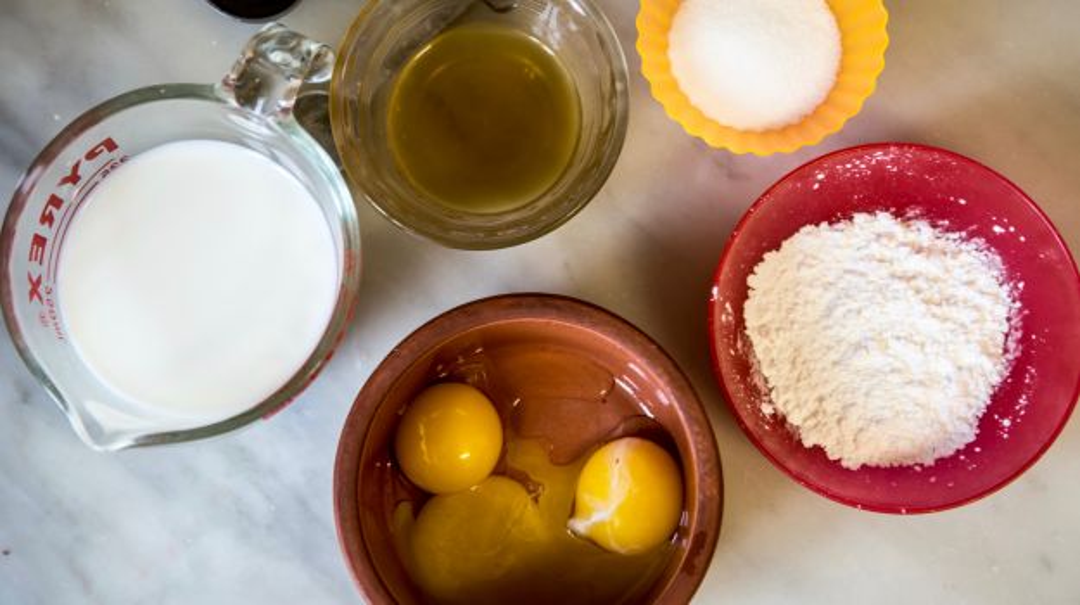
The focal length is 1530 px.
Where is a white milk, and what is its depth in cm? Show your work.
Position in the image: (196, 279)
Edges: (88, 365), (306, 192)
Size in pixels = √((306 − 88)² + (365 − 192)²) = 278 px
Real size ≈ 9.3 cm
Depth = focal length × real size / size in pixels = 1530 × 9.3 / 278 = 51.2 cm
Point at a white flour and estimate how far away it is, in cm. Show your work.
Position in the image: (880, 337)
Edges: (749, 286), (997, 382)
Size in pixels = √((997 − 749)² + (382 − 286)²) = 266 px
Real size ≈ 9.3 cm
Depth = focal length × real size / size in pixels = 1530 × 9.3 / 266 = 53.5 cm
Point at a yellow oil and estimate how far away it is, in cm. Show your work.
Position in the image: (482, 118)
Edges: (391, 151), (574, 89)
Size in pixels = √((574 − 391)² + (151 − 89)²) = 193 px
Real size ≈ 6.8 cm
Depth = focal length × real size / size in pixels = 1530 × 6.8 / 193 = 53.9 cm
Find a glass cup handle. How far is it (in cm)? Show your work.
Position in the image: (277, 71)
Edges: (222, 95), (329, 47)
Size in pixels = √((329 − 222)² + (95 − 47)²) = 117 px
Real size ≈ 3.8 cm
Depth = focal length × real size / size in pixels = 1530 × 3.8 / 117 = 49.7 cm
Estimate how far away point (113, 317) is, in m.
0.515
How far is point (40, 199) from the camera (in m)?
0.506
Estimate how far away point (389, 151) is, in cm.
53.9
